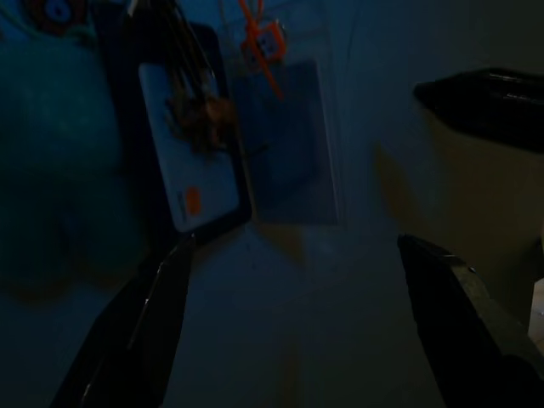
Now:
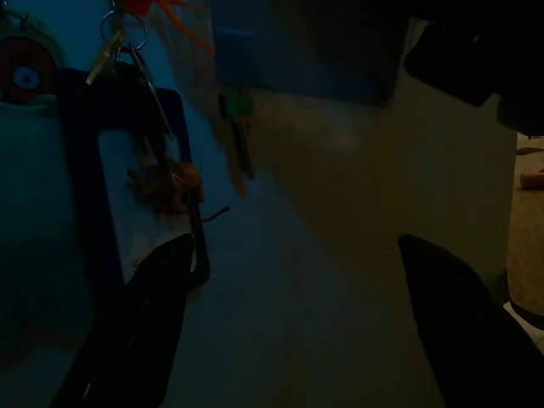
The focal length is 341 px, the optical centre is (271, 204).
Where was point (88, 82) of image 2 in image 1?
[130, 13]
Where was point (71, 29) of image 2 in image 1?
out of view
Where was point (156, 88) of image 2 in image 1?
[193, 23]
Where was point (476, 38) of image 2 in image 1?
out of view
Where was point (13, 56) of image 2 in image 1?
out of view
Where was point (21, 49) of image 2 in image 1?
out of view
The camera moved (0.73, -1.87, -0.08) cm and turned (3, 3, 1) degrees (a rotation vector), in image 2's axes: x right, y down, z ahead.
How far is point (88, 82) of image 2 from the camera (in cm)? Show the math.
In image 1: (130, 13)
Lens distortion: small
Corrected for the turn = (130, 13) rotated by (-3, -3, -1) degrees = (110, 34)
Parallax in y = 34 − 82 = -48 px
Pixels from centre = 34 − 204 = -170 px
Depth = (focal length × move down − pixels from centre × move ahead) / parallax = (341 × (-1.87) − (-170) × (-0.08)) / (-48) = (-637.67 − 13.6) / (-48) = -651.27 / (-48) = 13.6 cm
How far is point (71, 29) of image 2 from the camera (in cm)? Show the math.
In image 1: out of view, so can't triangulate
Estimated depth ≈ 12.5 cm
